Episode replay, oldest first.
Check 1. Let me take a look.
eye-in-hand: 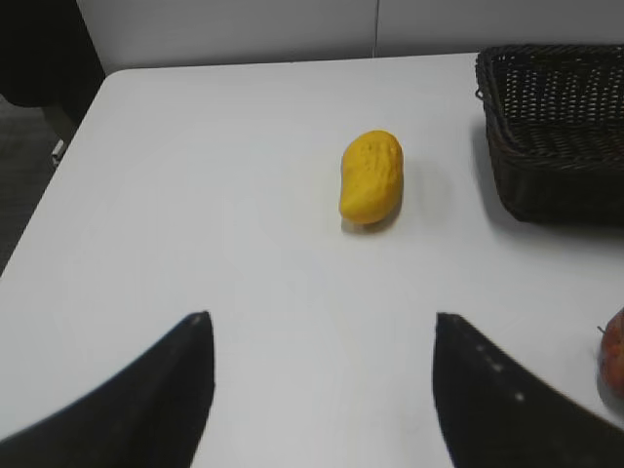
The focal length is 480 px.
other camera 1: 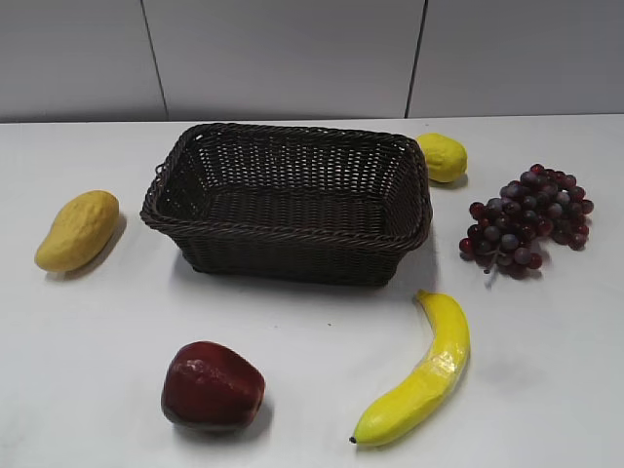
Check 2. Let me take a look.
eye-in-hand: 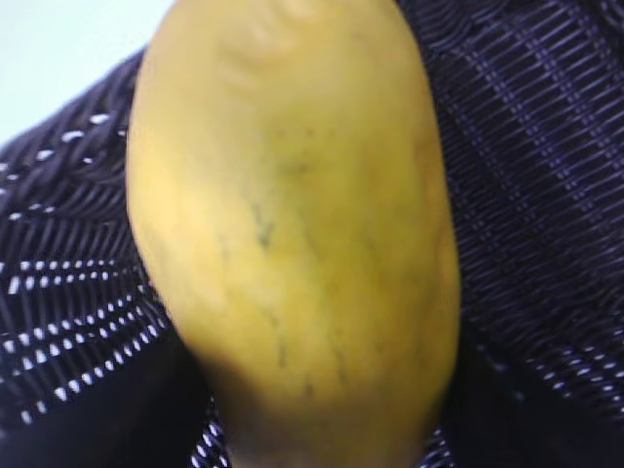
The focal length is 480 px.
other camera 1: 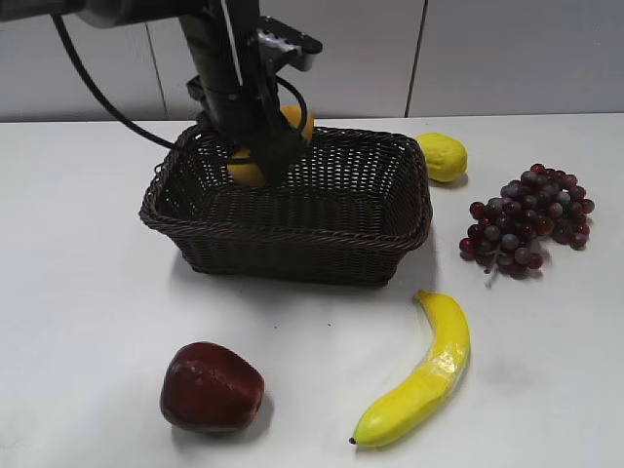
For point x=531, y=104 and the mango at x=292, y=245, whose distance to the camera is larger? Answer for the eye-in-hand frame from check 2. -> point x=531, y=104
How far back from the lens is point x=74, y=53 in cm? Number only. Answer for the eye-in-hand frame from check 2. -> 22.6
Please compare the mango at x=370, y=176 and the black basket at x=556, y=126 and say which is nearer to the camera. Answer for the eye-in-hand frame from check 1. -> mango
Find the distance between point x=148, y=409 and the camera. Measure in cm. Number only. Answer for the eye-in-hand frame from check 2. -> 8.1
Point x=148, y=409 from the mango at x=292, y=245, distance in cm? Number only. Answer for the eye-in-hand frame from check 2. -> 3.8
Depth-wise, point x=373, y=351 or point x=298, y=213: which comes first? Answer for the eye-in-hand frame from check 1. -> point x=373, y=351
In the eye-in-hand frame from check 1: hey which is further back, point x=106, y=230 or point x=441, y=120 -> point x=441, y=120
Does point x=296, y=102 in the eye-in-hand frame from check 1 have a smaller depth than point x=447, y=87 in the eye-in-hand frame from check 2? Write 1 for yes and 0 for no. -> 0
